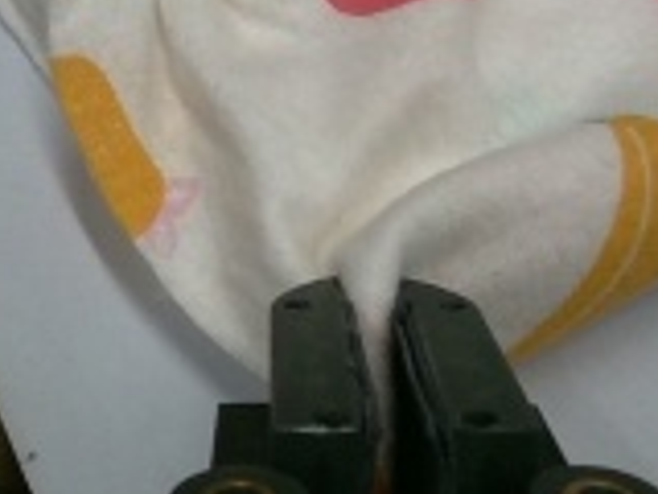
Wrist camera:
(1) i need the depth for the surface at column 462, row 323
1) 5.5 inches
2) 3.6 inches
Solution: 2
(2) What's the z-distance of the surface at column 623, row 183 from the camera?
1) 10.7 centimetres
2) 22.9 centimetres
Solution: 1
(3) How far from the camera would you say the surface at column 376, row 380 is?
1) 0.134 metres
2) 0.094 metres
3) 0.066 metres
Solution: 2
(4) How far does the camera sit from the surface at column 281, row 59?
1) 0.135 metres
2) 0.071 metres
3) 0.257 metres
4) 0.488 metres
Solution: 1
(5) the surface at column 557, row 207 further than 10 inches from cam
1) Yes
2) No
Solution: 2
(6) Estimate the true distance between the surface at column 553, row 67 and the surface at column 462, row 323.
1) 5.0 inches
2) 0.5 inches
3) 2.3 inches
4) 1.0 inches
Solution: 3
